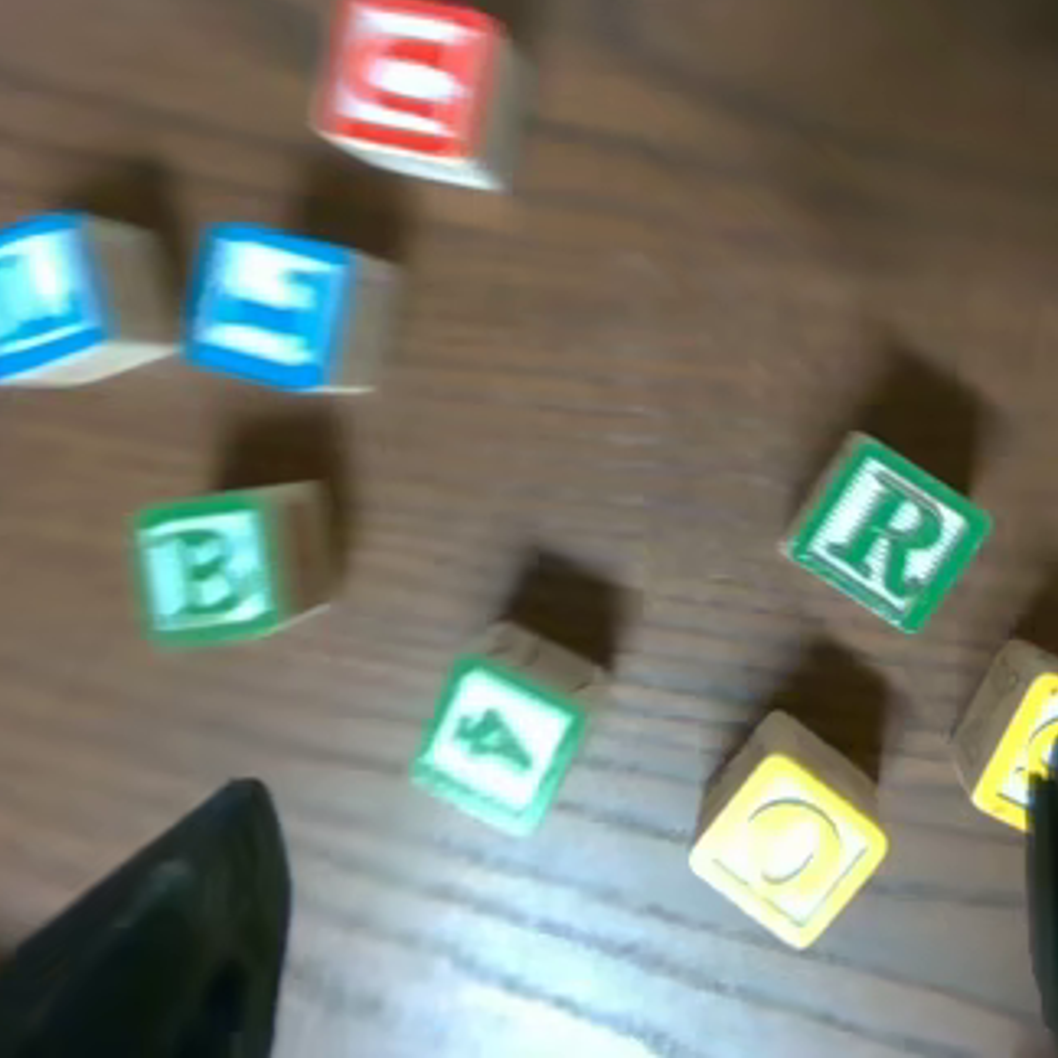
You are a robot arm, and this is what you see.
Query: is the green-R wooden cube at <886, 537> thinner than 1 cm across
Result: no
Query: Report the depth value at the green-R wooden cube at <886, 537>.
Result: 203 mm
